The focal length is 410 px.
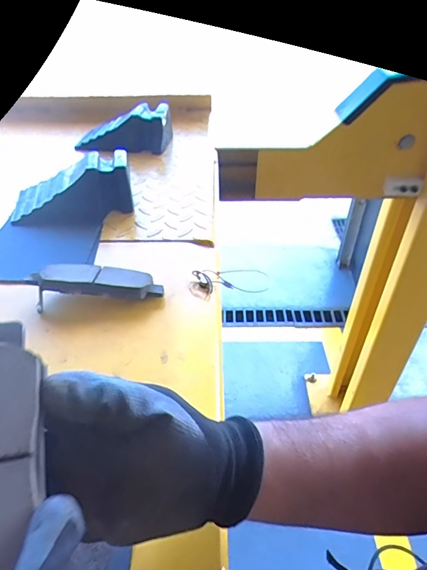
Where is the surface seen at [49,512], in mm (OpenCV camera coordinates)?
(-70, 97, 174)

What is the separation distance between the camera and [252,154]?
3.095ft

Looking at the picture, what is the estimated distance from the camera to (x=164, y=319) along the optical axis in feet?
1.426

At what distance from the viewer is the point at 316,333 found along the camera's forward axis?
6.436ft

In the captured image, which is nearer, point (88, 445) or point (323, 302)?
point (88, 445)

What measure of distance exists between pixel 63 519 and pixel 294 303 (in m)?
2.063

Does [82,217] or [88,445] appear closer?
[88,445]

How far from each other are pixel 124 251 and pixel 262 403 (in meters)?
1.281

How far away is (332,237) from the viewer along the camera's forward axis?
2.565m

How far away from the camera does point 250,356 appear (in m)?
1.826

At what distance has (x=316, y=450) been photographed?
278 mm

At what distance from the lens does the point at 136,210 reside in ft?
2.001

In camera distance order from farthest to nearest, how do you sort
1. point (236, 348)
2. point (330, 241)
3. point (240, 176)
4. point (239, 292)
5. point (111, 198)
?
point (330, 241) → point (239, 292) → point (236, 348) → point (240, 176) → point (111, 198)

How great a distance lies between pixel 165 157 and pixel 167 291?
1.285ft

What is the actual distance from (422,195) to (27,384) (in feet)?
3.310

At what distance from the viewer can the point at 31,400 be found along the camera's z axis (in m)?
0.205

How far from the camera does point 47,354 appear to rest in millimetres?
395

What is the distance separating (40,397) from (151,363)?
7.10 inches

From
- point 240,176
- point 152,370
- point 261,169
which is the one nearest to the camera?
point 152,370

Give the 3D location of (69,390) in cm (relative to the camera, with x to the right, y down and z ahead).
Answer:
(-7.4, 5.4, 21.0)

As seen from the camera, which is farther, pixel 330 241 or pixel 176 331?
pixel 330 241

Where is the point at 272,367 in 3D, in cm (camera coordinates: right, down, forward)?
(25.9, 36.3, 180.3)

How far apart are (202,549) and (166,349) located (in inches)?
6.83
